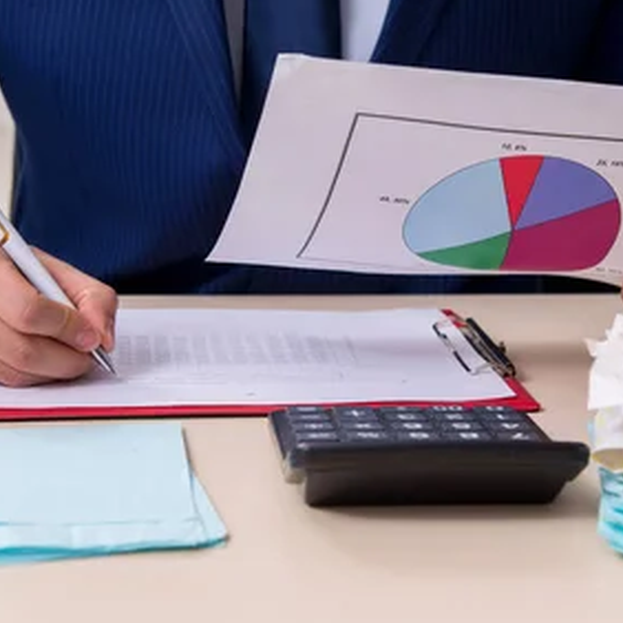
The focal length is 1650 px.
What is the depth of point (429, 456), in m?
0.846
